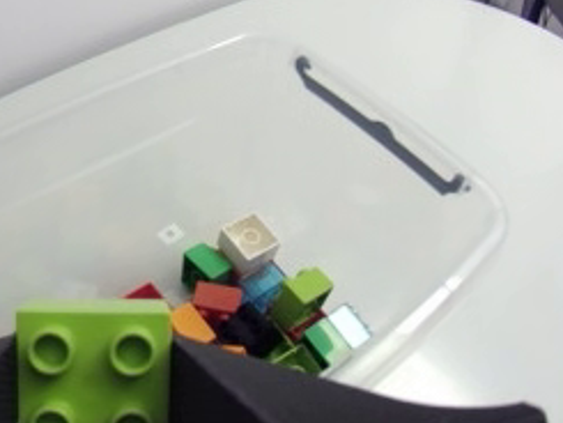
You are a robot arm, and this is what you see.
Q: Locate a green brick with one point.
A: [95, 380]
